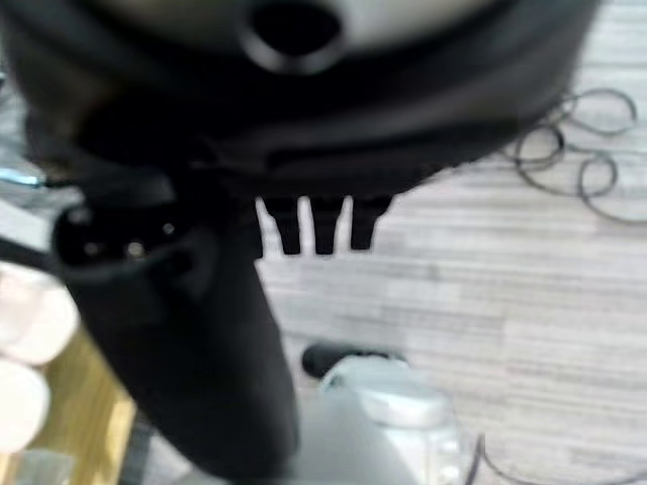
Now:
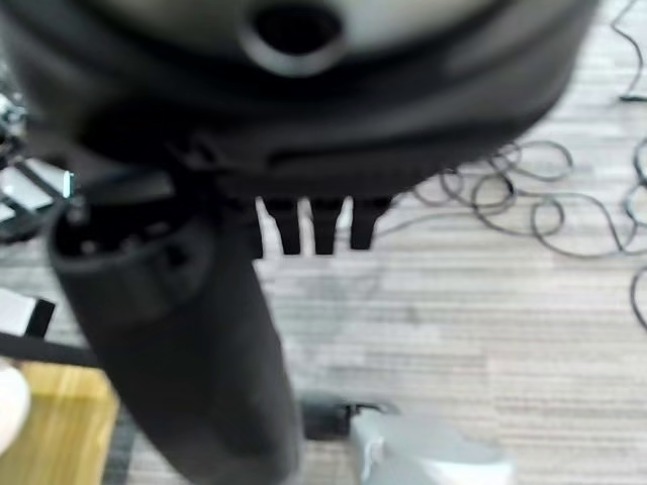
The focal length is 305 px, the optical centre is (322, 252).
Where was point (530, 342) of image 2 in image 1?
[555, 308]
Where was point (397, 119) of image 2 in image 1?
on the gripper
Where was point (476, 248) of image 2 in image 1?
[511, 207]
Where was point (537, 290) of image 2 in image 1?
[572, 255]
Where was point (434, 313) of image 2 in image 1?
[456, 273]
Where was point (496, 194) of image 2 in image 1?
[544, 148]
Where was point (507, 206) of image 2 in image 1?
[554, 162]
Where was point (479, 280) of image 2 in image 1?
[509, 241]
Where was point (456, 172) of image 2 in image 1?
hidden
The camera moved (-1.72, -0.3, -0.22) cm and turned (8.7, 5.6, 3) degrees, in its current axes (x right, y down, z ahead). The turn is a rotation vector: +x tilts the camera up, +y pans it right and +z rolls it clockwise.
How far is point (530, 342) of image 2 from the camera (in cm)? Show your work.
In image 1: (555, 308)
Lens distortion: small
Corrected for the turn = (555, 308) rotated by (-8.7, -5.6, -3) degrees = (522, 341)
Parallax in x = 522 − 530 = -8 px, too small to triangulate
Depth by eye ≈ 56.6 cm
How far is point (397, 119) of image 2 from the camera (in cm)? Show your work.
In image 1: it moves with the camera, so can't triangulate
Depth by eye ≈ 4.5 cm
